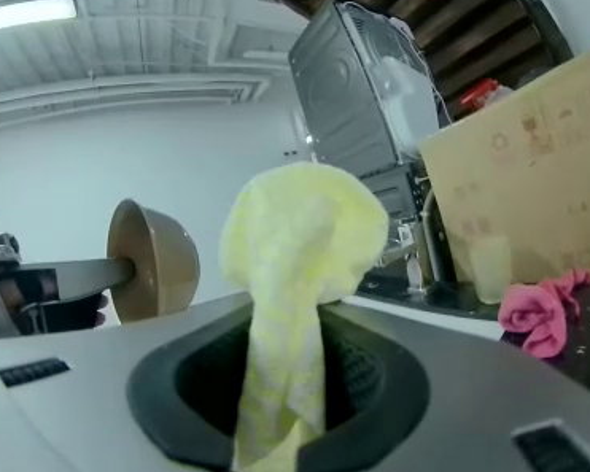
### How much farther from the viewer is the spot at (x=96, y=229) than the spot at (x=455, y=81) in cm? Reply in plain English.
Compared with the spot at (x=455, y=81), the spot at (x=96, y=229) is farther from the lens by 31 cm.

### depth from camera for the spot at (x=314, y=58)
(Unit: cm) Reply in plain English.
The spot at (x=314, y=58) has a depth from the camera of 93 cm.

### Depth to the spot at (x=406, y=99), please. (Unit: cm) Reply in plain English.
Relative to the camera, the spot at (x=406, y=99) sits at a depth of 75 cm.

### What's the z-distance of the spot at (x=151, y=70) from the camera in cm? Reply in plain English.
The distance from the camera to the spot at (x=151, y=70) is 179 cm.

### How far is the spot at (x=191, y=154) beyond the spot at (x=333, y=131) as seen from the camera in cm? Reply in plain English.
Seen from the camera, the spot at (x=191, y=154) lies further off than the spot at (x=333, y=131) by about 114 cm.

